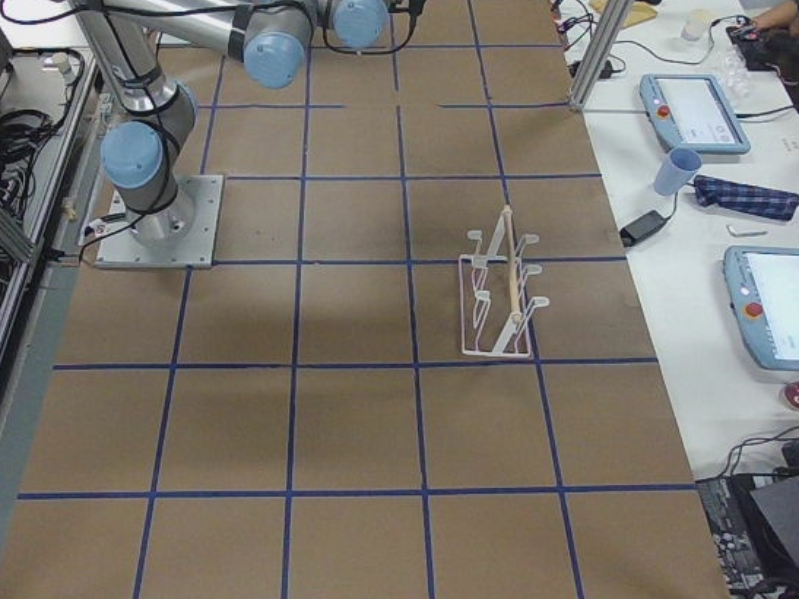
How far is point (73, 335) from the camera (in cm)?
109.5
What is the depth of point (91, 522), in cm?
92.5
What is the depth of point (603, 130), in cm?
147.5
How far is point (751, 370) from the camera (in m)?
1.126
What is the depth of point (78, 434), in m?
0.999
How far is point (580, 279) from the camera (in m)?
1.150
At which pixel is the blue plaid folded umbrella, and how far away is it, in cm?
(709, 190), 133.0 cm
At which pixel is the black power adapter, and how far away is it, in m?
(643, 227), 1.288 m
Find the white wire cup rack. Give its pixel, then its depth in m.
(495, 308), 1.117 m
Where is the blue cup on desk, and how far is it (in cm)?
(678, 168), 129.7 cm
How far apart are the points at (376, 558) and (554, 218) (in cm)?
81.2
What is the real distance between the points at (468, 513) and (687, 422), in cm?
50.7
